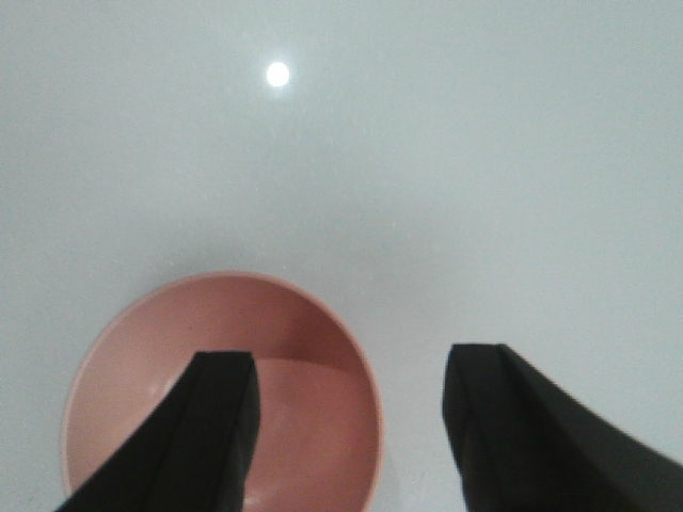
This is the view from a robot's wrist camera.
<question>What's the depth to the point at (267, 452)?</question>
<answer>26.0 centimetres</answer>
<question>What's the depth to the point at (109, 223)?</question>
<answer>29.7 centimetres</answer>
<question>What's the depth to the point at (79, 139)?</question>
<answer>30.8 centimetres</answer>
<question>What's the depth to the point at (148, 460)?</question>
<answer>7.8 centimetres</answer>
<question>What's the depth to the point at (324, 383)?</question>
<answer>26.3 centimetres</answer>
